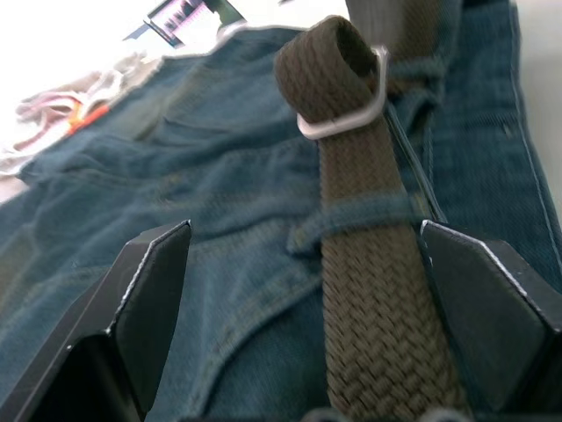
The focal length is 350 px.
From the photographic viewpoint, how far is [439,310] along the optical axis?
0.317 ft

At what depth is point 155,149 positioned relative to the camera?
27.0 centimetres

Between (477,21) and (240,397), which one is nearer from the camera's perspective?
(240,397)

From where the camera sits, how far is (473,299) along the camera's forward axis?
0.076m

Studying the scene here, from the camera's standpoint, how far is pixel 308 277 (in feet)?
0.410

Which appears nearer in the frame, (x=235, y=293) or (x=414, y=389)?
(x=414, y=389)

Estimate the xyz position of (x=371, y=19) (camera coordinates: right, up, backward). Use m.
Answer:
(0.052, 0.108, -0.194)

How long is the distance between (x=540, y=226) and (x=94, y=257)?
220 mm

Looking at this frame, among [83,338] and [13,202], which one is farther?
[13,202]

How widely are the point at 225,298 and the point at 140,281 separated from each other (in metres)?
0.084

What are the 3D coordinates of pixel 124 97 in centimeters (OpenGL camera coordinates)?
(-22.1, 16.1, -48.6)

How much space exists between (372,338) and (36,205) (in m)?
0.301

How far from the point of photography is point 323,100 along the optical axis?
0.471ft

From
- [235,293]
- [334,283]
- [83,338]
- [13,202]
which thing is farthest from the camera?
[13,202]

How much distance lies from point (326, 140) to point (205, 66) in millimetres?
296

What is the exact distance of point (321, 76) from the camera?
0.136 meters

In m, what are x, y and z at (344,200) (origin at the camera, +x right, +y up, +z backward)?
(0.023, 0.004, -0.122)

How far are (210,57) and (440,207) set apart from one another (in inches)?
14.07

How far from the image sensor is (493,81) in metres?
0.162

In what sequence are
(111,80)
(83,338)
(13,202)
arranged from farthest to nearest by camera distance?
(111,80), (13,202), (83,338)

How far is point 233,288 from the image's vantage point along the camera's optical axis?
0.149 metres

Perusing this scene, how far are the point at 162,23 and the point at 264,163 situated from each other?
882mm

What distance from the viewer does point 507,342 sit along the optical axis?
0.066 meters
